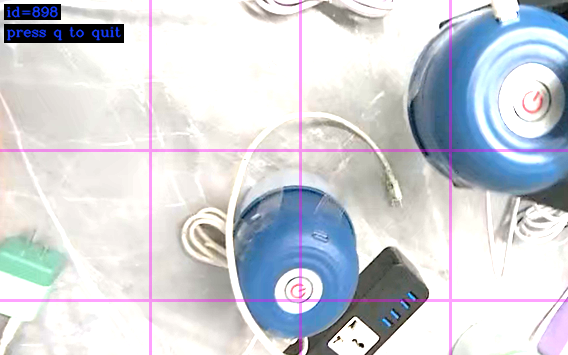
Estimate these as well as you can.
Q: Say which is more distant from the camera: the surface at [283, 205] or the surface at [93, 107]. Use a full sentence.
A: Depth comparison of the surface at [283, 205] and the surface at [93, 107]: the farther is the surface at [93, 107].
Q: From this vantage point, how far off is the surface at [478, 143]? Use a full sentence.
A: The surface at [478, 143] is at a depth of 18.9 cm.
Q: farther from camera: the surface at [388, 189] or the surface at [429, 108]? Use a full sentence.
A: Ranking the surface at [388, 189] and the surface at [429, 108] by depth, the farther comes out as the surface at [388, 189].
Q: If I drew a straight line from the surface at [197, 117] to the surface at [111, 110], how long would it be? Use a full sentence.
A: The 3D distance between the surface at [197, 117] and the surface at [111, 110] comes to 6.0 cm.
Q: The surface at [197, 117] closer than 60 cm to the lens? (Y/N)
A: Y
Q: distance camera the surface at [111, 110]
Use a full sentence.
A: The camera's distance to the surface at [111, 110] comes out to 37.1 cm.
